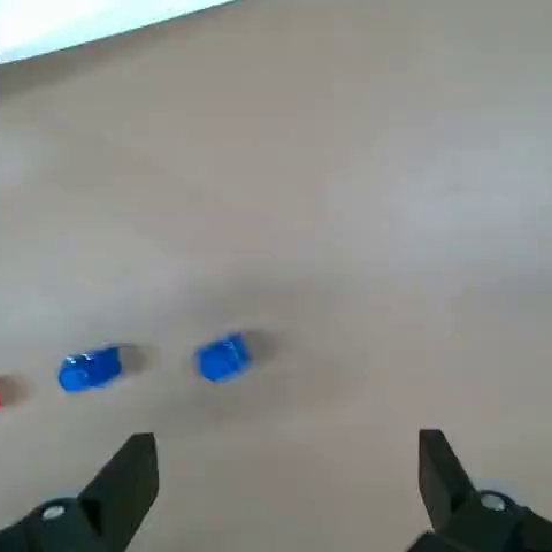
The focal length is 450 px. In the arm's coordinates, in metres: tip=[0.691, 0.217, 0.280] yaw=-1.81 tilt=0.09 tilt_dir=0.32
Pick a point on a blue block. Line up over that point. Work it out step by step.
Blue block: at (86, 370)
Spot straight below the gripper: (323, 324)
Gap right in the picture ≈ -0.206 m
Gap up in the picture ≈ -0.035 m
Picture right, in the arm's axes = (cos(yaw), sin(yaw)) = (cos(-1.81), sin(-1.81)) = (-0.237, -0.972)
Picture up, in the arm's axes = (-sin(yaw), cos(yaw)) = (0.972, -0.237)
Move = gap right * picture right + gap up * picture up = -0.206 * (-0.237, -0.972) + (-0.035) * (0.972, -0.237) = (0.015, 0.209) m
New position = tip + move = (0.691, 0.217) + (0.015, 0.209) = (0.706, 0.426) m
Distance to move = sqrt(0.015^2 + 0.209^2) = 0.210 m
Lined up already (within 0.02 m)? 0.210 >= 0.02, so no
